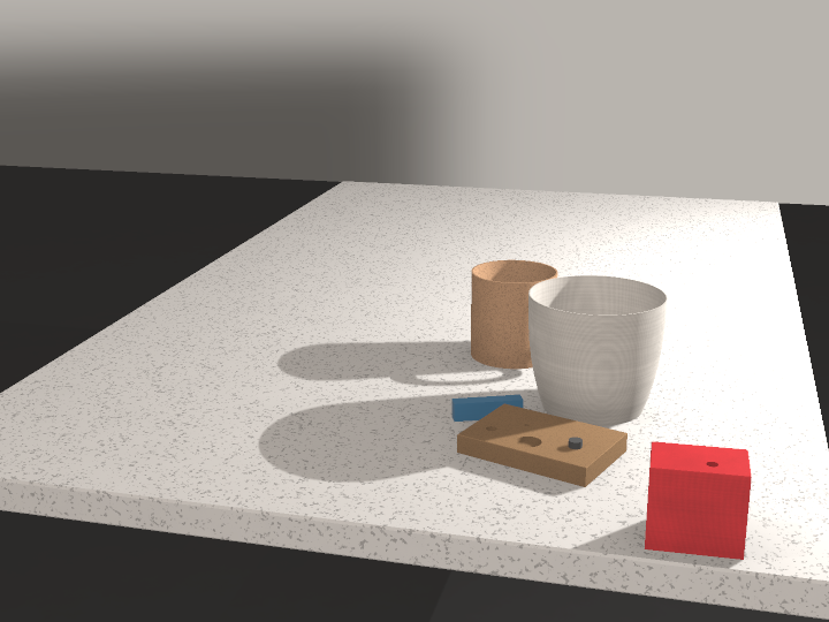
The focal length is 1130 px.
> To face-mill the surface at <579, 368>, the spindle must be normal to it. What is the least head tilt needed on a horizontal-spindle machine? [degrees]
7
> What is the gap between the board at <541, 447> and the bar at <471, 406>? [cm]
0.5
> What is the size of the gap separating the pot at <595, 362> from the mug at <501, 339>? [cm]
1.8
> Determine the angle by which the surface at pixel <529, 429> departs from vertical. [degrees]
89
